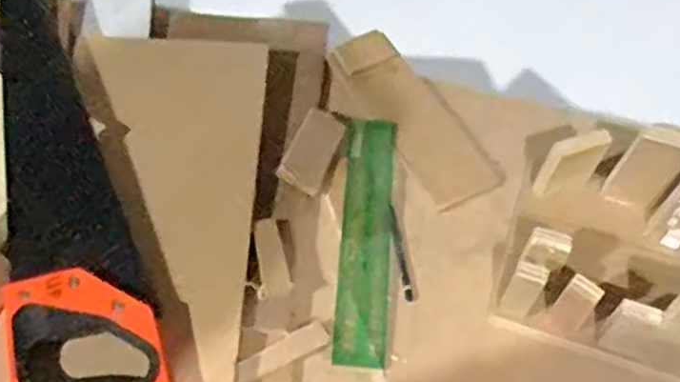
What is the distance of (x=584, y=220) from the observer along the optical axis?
26.42 inches

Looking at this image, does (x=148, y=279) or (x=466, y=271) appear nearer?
(x=148, y=279)

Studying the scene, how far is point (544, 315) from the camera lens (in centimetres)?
61.9

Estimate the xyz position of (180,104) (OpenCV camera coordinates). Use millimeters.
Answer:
(-144, -78, 682)

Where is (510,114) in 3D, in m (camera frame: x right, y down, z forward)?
(0.166, -0.074, 0.737)

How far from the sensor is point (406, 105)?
0.740m

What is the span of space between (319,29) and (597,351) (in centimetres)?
41.1

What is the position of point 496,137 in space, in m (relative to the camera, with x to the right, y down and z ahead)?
(0.150, -0.051, 0.723)

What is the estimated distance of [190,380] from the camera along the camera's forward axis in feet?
1.870

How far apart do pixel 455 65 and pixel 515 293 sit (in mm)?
464

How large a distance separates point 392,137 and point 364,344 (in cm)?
20.6

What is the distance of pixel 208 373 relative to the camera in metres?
0.574

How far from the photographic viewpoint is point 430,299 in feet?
2.098

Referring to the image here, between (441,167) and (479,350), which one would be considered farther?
(441,167)

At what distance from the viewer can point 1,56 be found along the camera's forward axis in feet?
2.195

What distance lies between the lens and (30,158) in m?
0.615

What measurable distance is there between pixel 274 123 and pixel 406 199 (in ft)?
0.456

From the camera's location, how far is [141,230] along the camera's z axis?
1.965 feet

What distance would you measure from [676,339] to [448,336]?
0.173 m

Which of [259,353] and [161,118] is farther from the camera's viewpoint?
[161,118]

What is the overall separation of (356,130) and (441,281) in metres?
0.168
